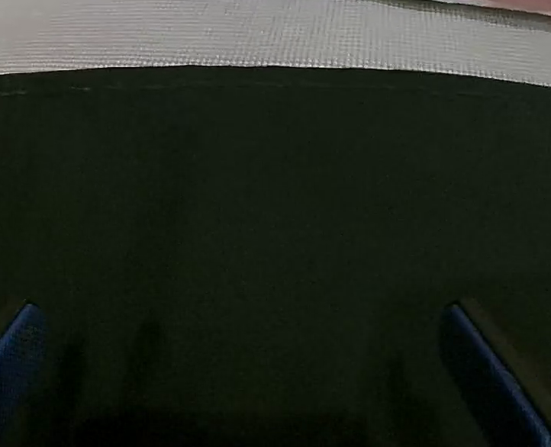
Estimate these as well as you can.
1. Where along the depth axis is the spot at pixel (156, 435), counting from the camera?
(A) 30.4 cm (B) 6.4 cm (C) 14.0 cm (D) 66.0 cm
(C) 14.0 cm
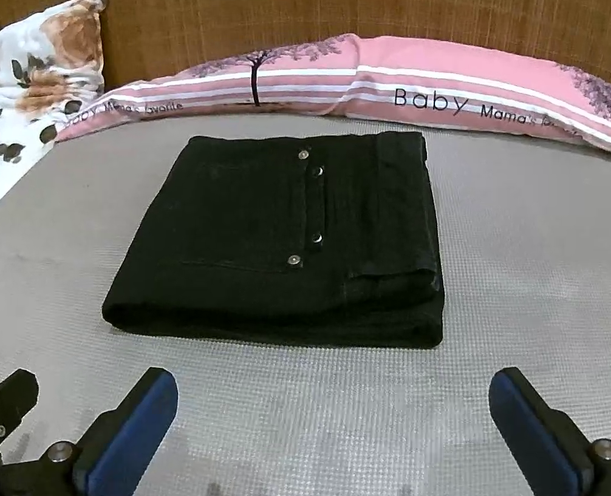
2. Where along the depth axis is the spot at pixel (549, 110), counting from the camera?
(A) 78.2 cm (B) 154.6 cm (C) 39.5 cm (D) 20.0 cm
(C) 39.5 cm
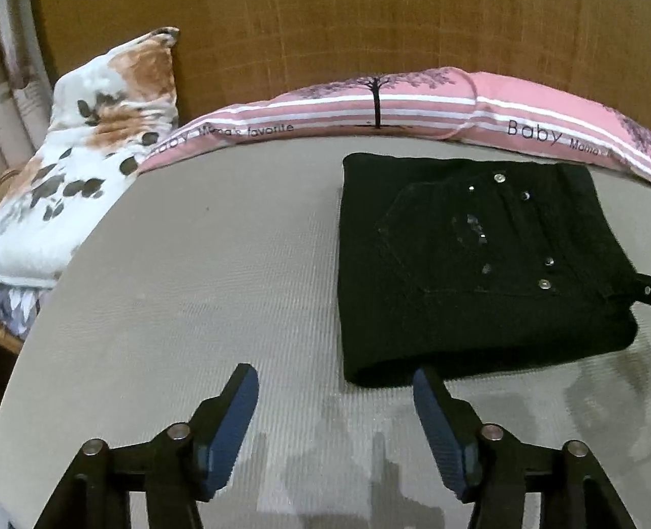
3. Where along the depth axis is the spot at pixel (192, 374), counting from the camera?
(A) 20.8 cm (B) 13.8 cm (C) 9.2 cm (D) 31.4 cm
(A) 20.8 cm
